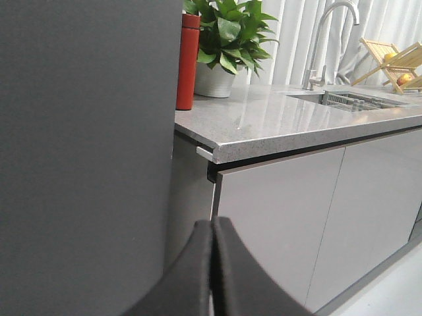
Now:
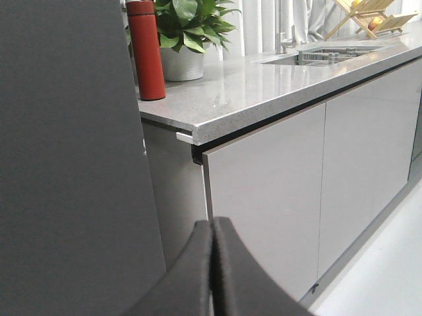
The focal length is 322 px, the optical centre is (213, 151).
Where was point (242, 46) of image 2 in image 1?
[271, 75]
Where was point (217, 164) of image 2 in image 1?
[230, 185]
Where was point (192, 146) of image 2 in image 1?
[209, 163]
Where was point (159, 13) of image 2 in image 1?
[202, 29]
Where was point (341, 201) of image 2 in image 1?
[339, 248]
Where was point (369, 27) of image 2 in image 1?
[398, 82]
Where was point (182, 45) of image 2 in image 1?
[217, 63]
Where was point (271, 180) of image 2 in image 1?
[278, 213]
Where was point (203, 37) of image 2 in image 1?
[237, 60]
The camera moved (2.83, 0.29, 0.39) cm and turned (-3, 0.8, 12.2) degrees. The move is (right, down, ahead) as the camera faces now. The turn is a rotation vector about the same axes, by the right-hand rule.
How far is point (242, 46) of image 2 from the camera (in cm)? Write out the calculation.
In image 1: (271, 75)
Lens distortion: small
With the camera's turn undone = (271, 75) rotated by (3, -0.8, -12.2) degrees = (248, 47)
Parallax in x = 248 − 242 = 6 px, too small to triangulate
Depth by eye ≈ 158.0 cm
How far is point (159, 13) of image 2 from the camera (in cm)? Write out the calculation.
In image 1: (202, 29)
Lens distortion: small
With the camera's turn undone = (202, 29) rotated by (3, -0.8, -12.2) degrees = (169, 15)
Parallax in x = 169 − 159 = 10 px
Pixels from centre = 169 − 213 = -44 px
Depth = (focal length × move right − pixels from centre × move ahead) / parallax = (322 × 2.83 − (-44) × 0.39) / 10 = (911.26 − (-17.16)) / 10 = 928.42 / 10 = 92.8 cm
